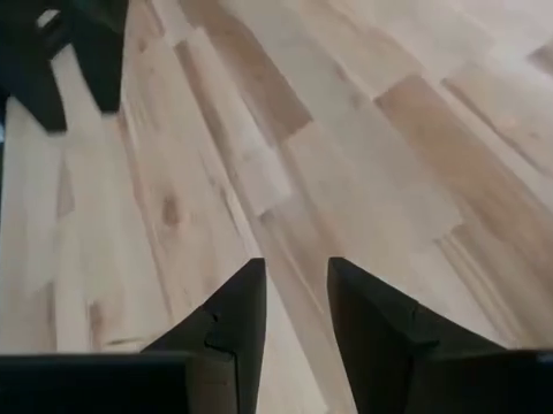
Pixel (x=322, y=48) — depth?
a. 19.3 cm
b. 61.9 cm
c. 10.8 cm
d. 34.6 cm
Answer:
d
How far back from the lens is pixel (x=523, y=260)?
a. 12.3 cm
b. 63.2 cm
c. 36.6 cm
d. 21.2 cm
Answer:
d
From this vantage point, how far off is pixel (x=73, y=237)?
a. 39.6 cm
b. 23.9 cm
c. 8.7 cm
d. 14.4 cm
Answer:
a
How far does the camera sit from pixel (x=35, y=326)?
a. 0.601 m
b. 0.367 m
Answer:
b
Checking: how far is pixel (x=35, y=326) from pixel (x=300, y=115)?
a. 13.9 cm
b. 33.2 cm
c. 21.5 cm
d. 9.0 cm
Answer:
b
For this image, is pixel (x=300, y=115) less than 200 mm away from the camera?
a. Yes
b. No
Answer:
b
